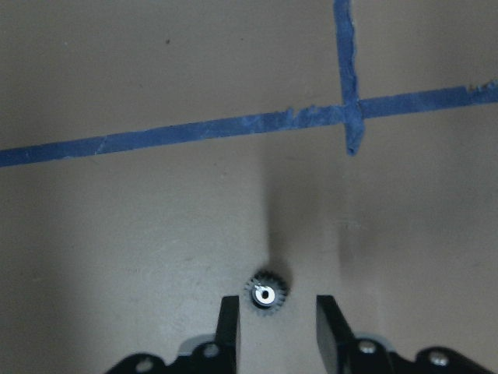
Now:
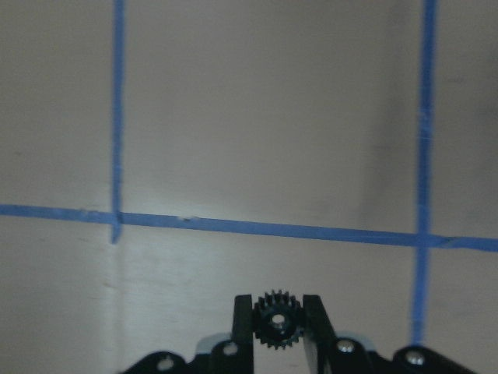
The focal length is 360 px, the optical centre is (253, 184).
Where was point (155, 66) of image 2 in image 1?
out of view
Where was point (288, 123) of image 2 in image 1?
out of view
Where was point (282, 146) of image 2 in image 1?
out of view
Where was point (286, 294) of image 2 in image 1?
moved
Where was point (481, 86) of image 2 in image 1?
out of view
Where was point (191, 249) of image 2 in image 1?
out of view
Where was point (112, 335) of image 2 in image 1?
[448, 308]
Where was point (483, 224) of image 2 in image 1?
out of view
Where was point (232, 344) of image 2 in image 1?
on the gripper
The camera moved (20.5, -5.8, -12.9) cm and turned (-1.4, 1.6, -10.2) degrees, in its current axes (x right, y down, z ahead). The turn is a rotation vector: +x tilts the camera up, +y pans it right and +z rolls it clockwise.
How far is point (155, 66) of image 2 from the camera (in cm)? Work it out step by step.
In image 1: out of view, so can't triangulate
Estimated depth: about 29.6 cm
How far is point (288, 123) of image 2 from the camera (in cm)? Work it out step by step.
In image 1: out of view, so can't triangulate
Estimated depth: about 28.6 cm
